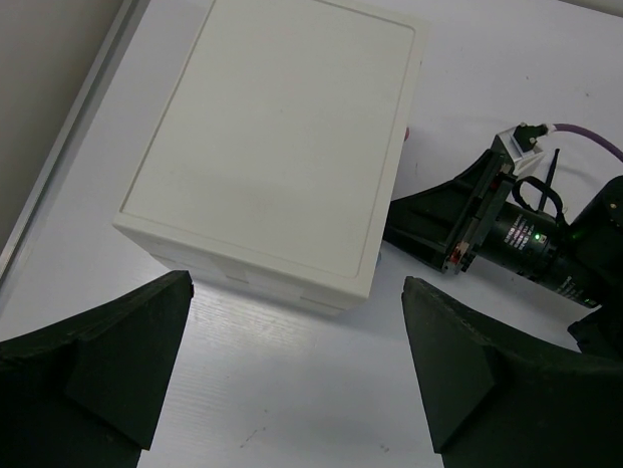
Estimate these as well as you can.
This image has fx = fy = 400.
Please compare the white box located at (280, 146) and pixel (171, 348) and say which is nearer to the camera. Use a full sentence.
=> The nearer to the camera, of the white box located at (280, 146) and pixel (171, 348), is pixel (171, 348).
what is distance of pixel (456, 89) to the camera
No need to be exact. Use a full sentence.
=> The image puts pixel (456, 89) at a depth of 0.50 meters.
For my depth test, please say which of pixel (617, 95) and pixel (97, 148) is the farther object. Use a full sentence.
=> Of pixel (617, 95) and pixel (97, 148), the one farther from the camera is pixel (617, 95).
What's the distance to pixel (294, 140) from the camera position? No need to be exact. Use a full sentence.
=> Pixel (294, 140) is at a depth of 0.27 meters.
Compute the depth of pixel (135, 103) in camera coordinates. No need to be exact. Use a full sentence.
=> The camera sees pixel (135, 103) at a depth of 0.45 meters.
